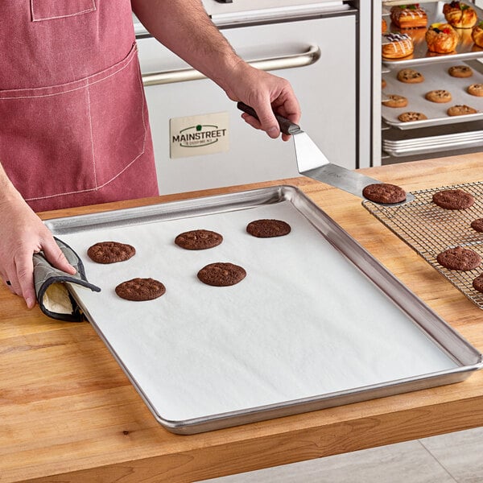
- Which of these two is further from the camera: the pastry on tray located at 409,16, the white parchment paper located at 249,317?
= pastry on tray
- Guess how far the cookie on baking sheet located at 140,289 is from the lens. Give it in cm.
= 196
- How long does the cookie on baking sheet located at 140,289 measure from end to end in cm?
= 7
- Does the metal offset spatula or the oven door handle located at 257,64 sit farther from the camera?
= oven door handle
